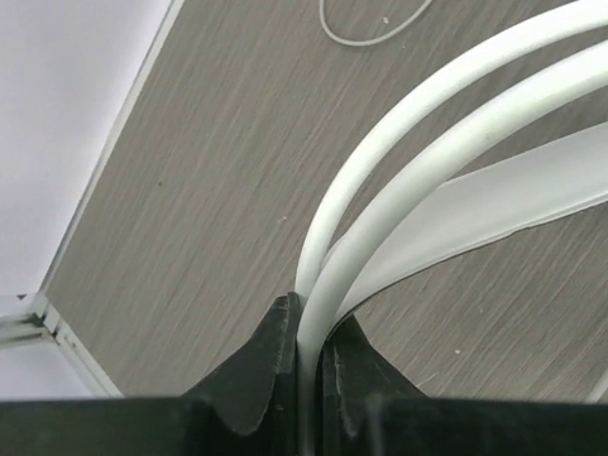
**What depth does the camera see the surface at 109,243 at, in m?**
About 0.612 m

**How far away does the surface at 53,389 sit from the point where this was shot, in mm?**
About 668 mm

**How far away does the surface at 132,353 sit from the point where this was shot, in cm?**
About 59.2 cm

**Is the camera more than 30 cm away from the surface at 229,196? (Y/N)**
Y

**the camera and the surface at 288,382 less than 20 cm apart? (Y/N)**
Y

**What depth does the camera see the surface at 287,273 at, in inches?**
About 19.3 in

